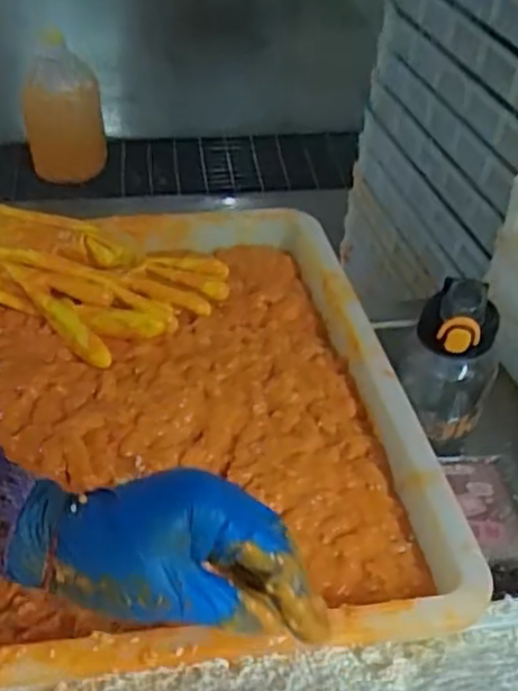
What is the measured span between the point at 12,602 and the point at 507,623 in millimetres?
344

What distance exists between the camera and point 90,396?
65.4 centimetres

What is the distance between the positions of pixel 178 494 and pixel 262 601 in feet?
0.223

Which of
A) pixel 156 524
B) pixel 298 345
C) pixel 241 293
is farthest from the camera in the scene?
pixel 241 293

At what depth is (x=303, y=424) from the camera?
2.095 feet

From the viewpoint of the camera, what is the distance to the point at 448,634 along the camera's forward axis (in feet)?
1.560

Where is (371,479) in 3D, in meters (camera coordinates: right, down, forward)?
(0.090, 0.110, 0.593)

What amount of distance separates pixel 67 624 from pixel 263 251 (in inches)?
22.34

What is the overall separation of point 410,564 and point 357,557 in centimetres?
3.8

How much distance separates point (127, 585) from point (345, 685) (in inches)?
7.06

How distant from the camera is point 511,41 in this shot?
158.3 cm

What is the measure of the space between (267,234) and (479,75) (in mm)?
957

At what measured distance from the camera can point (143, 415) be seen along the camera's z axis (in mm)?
628

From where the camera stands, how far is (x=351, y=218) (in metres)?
2.264

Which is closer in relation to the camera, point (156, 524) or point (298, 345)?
point (156, 524)

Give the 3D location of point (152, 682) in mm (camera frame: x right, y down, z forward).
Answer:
(-66, 210, 421)

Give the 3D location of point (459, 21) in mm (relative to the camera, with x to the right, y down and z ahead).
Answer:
(379, -618, 1605)

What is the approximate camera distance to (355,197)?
2.209 m

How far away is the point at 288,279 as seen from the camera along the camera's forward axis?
0.861 m

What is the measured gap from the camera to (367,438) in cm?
63.7

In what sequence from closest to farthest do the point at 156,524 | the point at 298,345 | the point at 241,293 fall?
the point at 156,524
the point at 298,345
the point at 241,293

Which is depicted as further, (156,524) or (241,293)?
(241,293)
